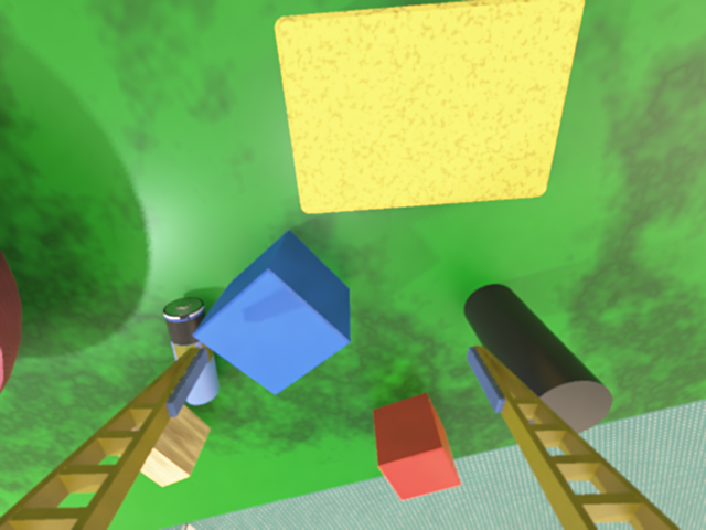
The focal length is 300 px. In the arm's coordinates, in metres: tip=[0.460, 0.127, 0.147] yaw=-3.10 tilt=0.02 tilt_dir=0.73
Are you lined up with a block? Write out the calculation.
Block: pixel (177, 448)
Going straight down, the gripper lands at: (342, 276)
Error right in the picture ≈ -0.113 m
Error up in the picture ≈ -0.121 m
Picture right, in the arm's axes = (cos(yaw), sin(yaw)) = (cos(-3.10), sin(-3.10)) = (-0.999, -0.042)
Picture up, in the arm's axes = (-sin(yaw), cos(yaw)) = (0.042, -0.999)
Move = error right × picture right + error up × picture up = -0.113 × (-0.999, -0.042) + (-0.121) × (0.042, -0.999) = (0.108, 0.126) m
Target = tip + move = (0.460, 0.127) + (0.108, 0.126) = (0.568, 0.253) m
Distance to move = √(0.108² + 0.126²) = 0.166 m
Lined up (within 0.02 m)? 0.166 ≥ 0.02, so no
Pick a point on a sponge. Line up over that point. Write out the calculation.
Sponge: pixel (426, 101)
Going straight down, the gripper lands at: (342, 276)
Error right in the picture ≈ 0.031 m
Error up in the picture ≈ 0.092 m
Picture right, in the arm's axes = (cos(yaw), sin(yaw)) = (cos(-3.10), sin(-3.10)) = (-0.999, -0.042)
Picture up, in the arm's axes = (-sin(yaw), cos(yaw)) = (0.042, -0.999)
Move = error right × picture right + error up × picture up = 0.031 × (-0.999, -0.042) + 0.092 × (0.042, -0.999) = (-0.027, -0.093) m
Target = tip + move = (0.460, 0.127) + (-0.027, -0.093) = (0.433, 0.034) m
Distance to move = √((-0.027)² + (-0.093)²) = 0.097 m
Lined up before the move (within 0.02 m)? 0.097 ≥ 0.02, so no
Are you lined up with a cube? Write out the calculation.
Cube: pixel (279, 316)
Going straight down, the gripper lands at: (342, 276)
Error right in the picture ≈ -0.027 m
Error up in the picture ≈ 0.007 m (measured in the arm's xy plane; from this camera angle, the point appears below the landing spot)
Picture right, in the arm's axes = (cos(yaw), sin(yaw)) = (cos(-3.10), sin(-3.10)) = (-0.999, -0.042)
Picture up, in the arm's axes = (-sin(yaw), cos(yaw)) = (0.042, -0.999)
Move = error right × picture right + error up × picture up = -0.027 × (-0.999, -0.042) + 0.007 × (0.042, -0.999) = (0.027, -0.006) m
Target = tip + move = (0.460, 0.127) + (0.027, -0.006) = (0.487, 0.121) m
Distance to move = √(0.027² + (-0.006)²) = 0.028 m
Lined up (within 0.02 m)? 0.028 ≥ 0.02, so no
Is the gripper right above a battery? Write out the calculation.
Battery: pixel (180, 332)
Going straight down, the gripper lands at: (342, 276)
Error right in the picture ≈ -0.092 m
Error up in the picture ≈ -0.026 m
Picture right, in the arm's axes = (cos(yaw), sin(yaw)) = (cos(-3.10), sin(-3.10)) = (-0.999, -0.042)
Picture up, in the arm's axes = (-sin(yaw), cos(yaw)) = (0.042, -0.999)
Move = error right × picture right + error up × picture up = -0.092 × (-0.999, -0.042) + (-0.026) × (0.042, -0.999) = (0.091, 0.030) m
Target = tip + move = (0.460, 0.127) + (0.091, 0.030) = (0.551, 0.157) m
Distance to move = √(0.091² + 0.030²) = 0.096 m
Lined up (within 0.02 m)? 0.096 ≥ 0.02, so no
